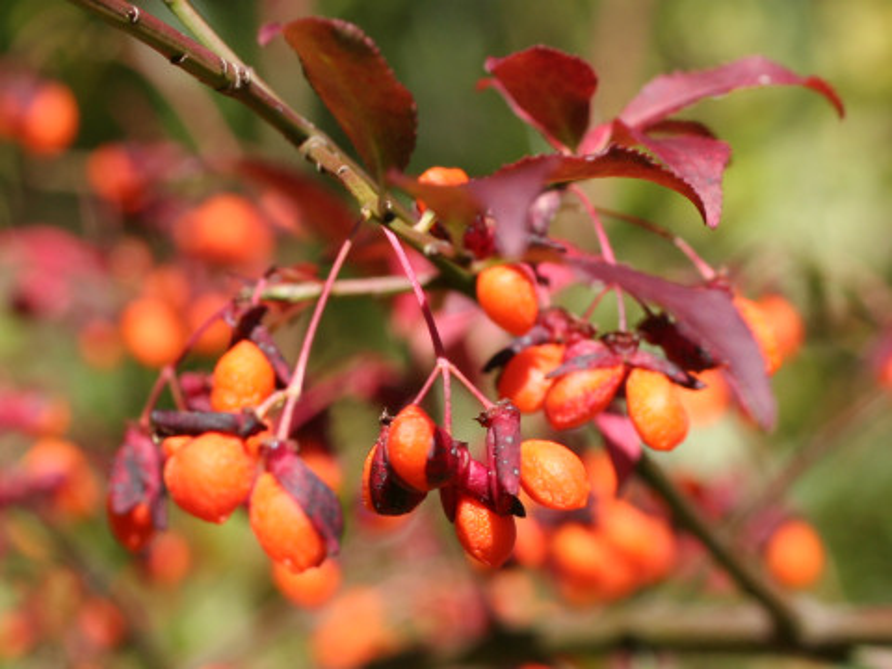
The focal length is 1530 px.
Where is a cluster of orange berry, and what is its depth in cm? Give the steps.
Position in the image: (603, 361)
Edges: (484, 309), (770, 372)
Size in the image = √((770 - 484)² + (372 - 309)²) = 293 px
True size ≈ 2.3 cm
Depth = focal length × true size / size in the image = 1530 × 2.3 / 293 = 12.0 cm
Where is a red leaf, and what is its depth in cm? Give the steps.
Position in the image: (714, 86)
Edges: (621, 112), (824, 80)
Size in the image = √((824 - 621)² + (112 - 80)²) = 206 px
True size ≈ 1.8 cm
Depth = focal length × true size / size in the image = 1530 × 1.8 / 206 = 13.4 cm
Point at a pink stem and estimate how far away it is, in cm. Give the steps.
Position in the image: (309, 341)
Edges: (277, 437), (357, 223)
Size in the image = √((357 - 277)² + (437 - 223)²) = 228 px
True size ≈ 1.8 cm
Depth = focal length × true size / size in the image = 1530 × 1.8 / 228 = 12.1 cm
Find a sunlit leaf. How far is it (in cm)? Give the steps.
Position in the image: (357, 90)
Edges: (307, 17), (407, 162)
Size in the image = √((407 - 307)² + (162 - 17)²) = 176 px
True size ≈ 1.3 cm
Depth = focal length × true size / size in the image = 1530 × 1.3 / 176 = 11.3 cm
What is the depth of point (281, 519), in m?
0.113
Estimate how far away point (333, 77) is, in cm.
11.4
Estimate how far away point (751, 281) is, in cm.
18.9
